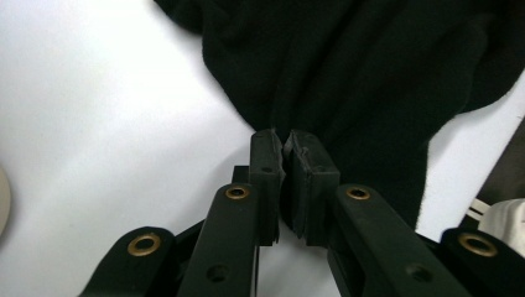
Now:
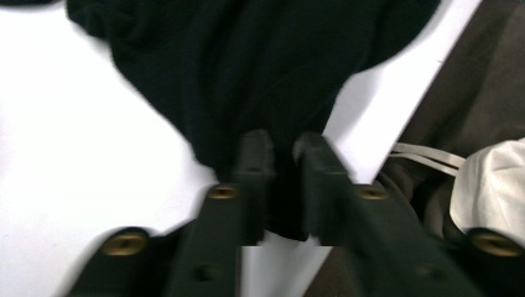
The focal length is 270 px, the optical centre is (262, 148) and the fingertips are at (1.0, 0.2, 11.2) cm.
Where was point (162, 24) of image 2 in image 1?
[258, 27]
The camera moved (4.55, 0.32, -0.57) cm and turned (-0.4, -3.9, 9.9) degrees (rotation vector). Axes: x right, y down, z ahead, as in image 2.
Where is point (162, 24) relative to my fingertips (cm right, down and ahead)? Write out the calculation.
Match in image 1: (258, 27)
Lens distortion: small
With the camera's turn undone = (258, 27) rotated by (0.4, 3.9, -9.9) degrees = (255, 26)
Disparity in x = 255 - 162 = 93 px
Pixels from centre = 255 - 262 = -7 px
Depth = (focal length · move right - pixels from centre · move ahead) / disparity = (270 · 4.55 - (-7) · (-0.57)) / 93 = (1228.5 - 3.99) / 93 = 1224.51 / 93 = 13.2 cm
Right of the camera = (x - centre x) · depth / focal length = (162 - 262) · 13.2 / 270 = -4.9 cm
Down from the camera = (y - centre y) · depth / focal length = (24 - 148) · 13.2 / 270 = -6.1 cm
From the fingertips = (right, down, depth) - fingertips = (-4.9, -6.1, 13.2) - (1.0, 0.2, 11.2) = (-5.9, -6.3, 2.0) cm
Between the fingers? no
